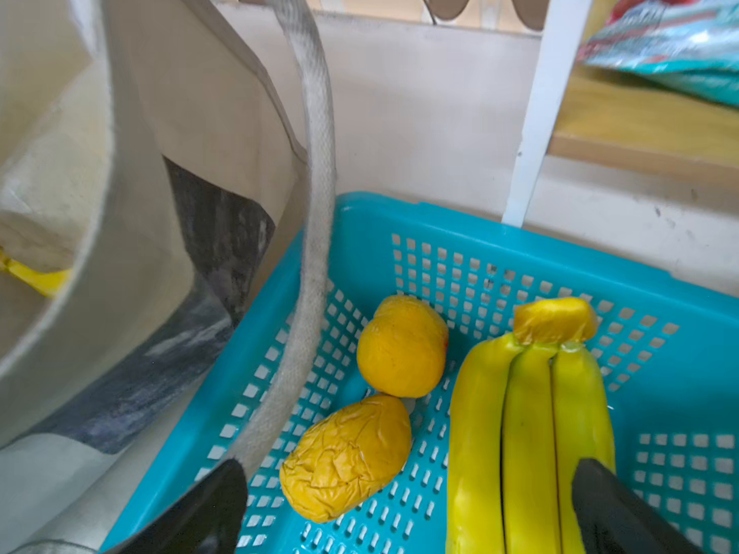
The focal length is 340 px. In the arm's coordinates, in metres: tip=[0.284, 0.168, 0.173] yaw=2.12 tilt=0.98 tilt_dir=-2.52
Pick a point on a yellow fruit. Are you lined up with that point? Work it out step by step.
Yellow fruit: at (403, 344)
Where the gripper would land if lowered vertically: (432, 483)
Offset right in the image ≈ -0.012 m
Offset up in the image ≈ 0.072 m
Image right, in the arm's axes = (cos(yaw), sin(yaw)) = (cos(2.12), sin(2.12)) = (-0.522, 0.853)
Image up, in the arm's axes = (-sin(yaw), cos(yaw)) = (-0.853, -0.522)
Move = offset right * image right + offset up * image up = -0.012 * (-0.522, 0.853) + 0.072 * (-0.853, -0.522) = (-0.055, -0.048) m
New position = tip + move = (0.284, 0.168) + (-0.055, -0.048) = (0.229, 0.120) m
Length of the move = sqrt((-0.055)^2 + (-0.048)^2) = 0.073 m
Lined up (within 0.02 m)? 0.073 >= 0.02, so no
